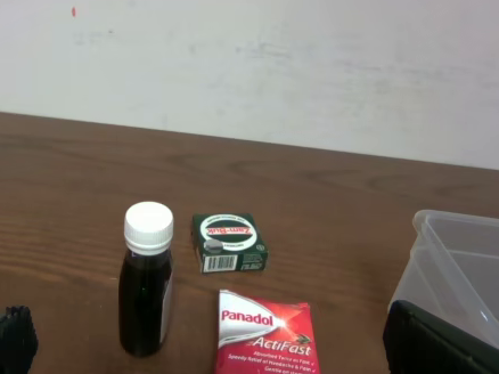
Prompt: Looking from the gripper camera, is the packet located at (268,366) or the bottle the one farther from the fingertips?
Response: the packet

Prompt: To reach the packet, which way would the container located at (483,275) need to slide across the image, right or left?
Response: left

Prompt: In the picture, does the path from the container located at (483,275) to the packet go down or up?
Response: down

